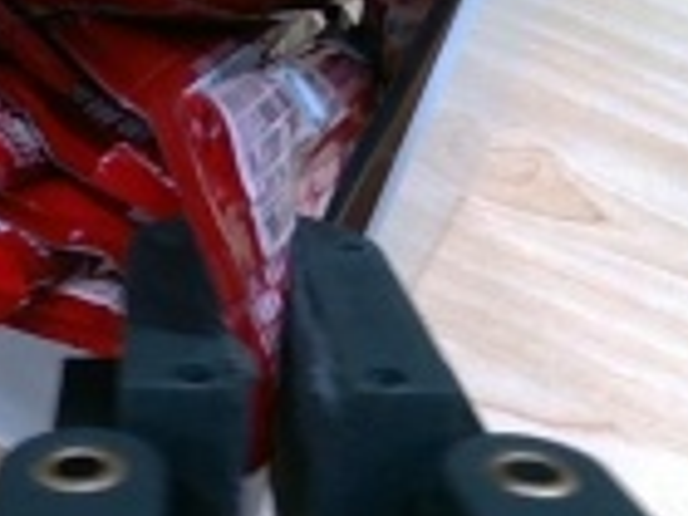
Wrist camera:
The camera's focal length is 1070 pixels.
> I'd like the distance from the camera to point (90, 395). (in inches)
Roughly 3.6 in.
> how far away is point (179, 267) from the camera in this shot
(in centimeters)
Approximately 9.6 cm.
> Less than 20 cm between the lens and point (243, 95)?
Yes.
